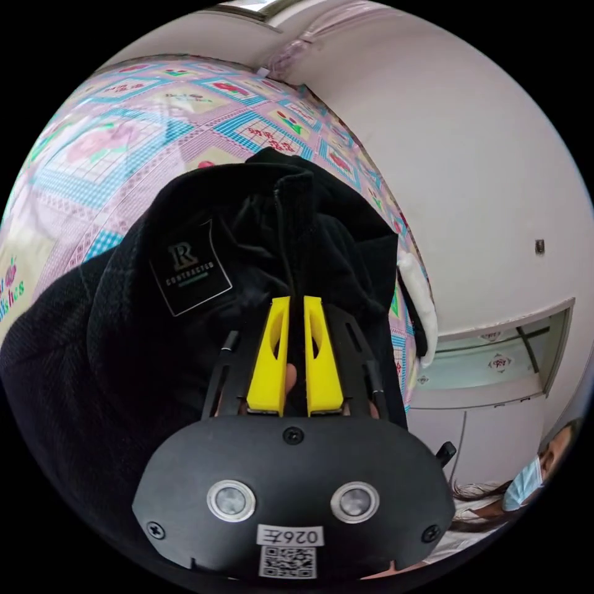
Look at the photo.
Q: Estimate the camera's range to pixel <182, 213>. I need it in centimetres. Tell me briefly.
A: 12.0 cm, roughly.
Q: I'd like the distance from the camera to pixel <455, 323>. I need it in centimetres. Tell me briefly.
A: Depth: 95.9 cm.
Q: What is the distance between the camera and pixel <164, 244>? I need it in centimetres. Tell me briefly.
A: Estimated at 13.1 cm.
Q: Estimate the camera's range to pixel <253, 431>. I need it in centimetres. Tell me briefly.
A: I'd estimate 4.6 cm.
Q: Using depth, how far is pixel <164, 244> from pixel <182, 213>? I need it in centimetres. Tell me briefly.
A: roughly 3.6 cm
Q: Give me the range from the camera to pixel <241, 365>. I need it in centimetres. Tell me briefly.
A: I'd say 7.5 cm.
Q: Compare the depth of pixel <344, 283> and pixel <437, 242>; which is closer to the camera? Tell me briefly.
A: Pixel <344, 283>, by the look of it.
